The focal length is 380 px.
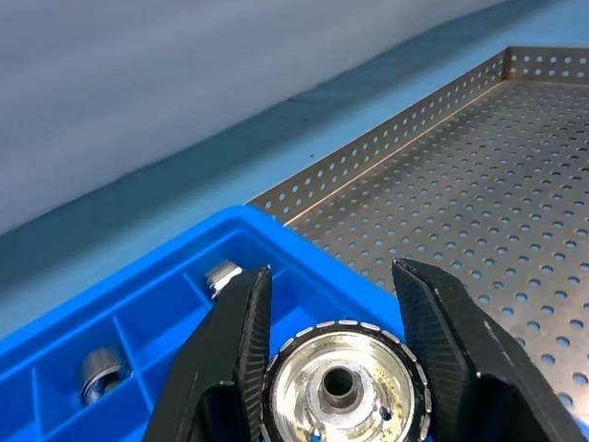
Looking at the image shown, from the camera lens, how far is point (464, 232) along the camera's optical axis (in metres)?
0.31

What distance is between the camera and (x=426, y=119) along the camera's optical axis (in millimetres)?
452

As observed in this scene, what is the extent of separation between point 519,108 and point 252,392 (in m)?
0.48

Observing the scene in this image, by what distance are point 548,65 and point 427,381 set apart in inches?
21.44

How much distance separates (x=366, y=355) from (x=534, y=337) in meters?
0.20

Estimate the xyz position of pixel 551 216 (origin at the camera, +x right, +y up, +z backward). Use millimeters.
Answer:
(205, 4, -299)

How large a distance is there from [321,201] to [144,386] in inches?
9.68

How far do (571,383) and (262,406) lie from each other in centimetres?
21.2

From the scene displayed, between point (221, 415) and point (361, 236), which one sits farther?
point (361, 236)

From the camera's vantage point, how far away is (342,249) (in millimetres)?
330

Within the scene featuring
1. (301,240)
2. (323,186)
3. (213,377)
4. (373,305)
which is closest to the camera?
(213,377)

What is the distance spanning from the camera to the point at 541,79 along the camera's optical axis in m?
0.47

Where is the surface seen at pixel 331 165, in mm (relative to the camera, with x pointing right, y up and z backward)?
(39, 59, -398)

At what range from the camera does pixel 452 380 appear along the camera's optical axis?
6.6 centimetres

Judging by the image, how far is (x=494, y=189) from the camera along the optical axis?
33.9cm

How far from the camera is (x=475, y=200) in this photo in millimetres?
333

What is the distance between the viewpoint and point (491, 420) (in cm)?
6.2

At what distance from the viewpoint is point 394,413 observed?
0.07 m

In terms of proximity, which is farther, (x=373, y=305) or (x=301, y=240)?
(x=301, y=240)

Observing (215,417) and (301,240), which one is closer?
(215,417)

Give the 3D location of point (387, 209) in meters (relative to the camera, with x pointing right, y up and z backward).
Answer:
(0.087, 0.010, -0.353)

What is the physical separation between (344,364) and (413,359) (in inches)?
0.60

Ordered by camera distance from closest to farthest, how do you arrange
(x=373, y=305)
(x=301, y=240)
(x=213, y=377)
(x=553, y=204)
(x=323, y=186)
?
(x=213, y=377) < (x=373, y=305) < (x=301, y=240) < (x=553, y=204) < (x=323, y=186)
